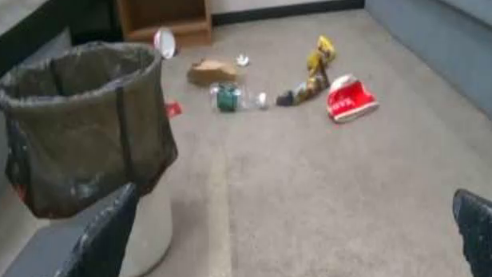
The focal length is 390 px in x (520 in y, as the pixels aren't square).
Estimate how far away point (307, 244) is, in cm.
66.2
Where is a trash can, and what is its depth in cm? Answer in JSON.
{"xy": [86, 134], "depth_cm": 51.5}
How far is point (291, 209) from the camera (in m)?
0.741
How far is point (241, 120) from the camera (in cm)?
106.9
